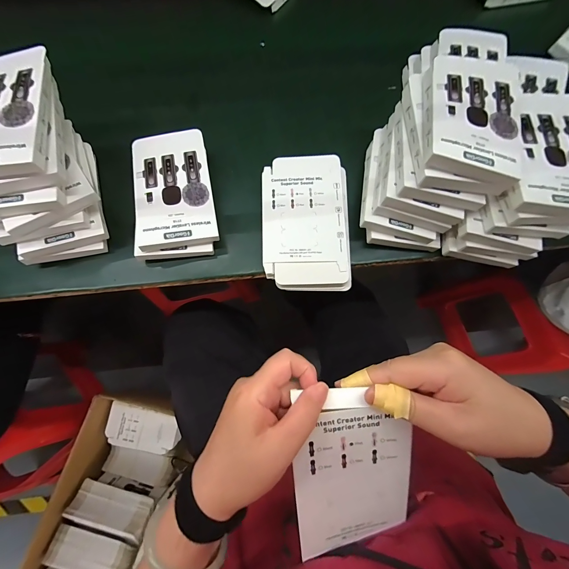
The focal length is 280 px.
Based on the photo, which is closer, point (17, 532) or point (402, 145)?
point (402, 145)

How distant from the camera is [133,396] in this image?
3.566 feet

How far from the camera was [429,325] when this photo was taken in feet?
3.66

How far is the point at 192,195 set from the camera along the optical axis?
0.39 m

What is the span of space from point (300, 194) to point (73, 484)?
97.7 centimetres

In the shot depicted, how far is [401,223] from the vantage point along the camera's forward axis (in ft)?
1.24

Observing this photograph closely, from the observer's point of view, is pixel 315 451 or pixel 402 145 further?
pixel 402 145

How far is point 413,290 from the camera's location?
3.707 feet

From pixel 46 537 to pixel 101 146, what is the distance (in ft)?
3.18

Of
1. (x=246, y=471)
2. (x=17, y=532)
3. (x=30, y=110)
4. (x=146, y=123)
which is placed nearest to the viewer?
(x=246, y=471)

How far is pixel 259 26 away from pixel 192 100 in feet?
0.61

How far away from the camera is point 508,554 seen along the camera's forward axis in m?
0.21

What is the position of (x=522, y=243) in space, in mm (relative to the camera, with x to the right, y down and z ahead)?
(306, -52, 367)

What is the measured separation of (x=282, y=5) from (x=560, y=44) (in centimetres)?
48.9

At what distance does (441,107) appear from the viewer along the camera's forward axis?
31.8 centimetres

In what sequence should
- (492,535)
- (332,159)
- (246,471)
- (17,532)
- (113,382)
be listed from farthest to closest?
(17,532), (113,382), (332,159), (492,535), (246,471)

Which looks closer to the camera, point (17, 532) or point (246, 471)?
point (246, 471)

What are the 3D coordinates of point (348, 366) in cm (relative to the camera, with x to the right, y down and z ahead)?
(13.0, 16.6, 57.8)

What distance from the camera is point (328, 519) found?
252 mm

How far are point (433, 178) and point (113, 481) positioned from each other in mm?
1165

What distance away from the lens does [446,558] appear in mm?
211

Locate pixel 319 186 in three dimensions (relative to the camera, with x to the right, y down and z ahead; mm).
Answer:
(51, -143, 414)

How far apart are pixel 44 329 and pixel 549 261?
4.399 feet
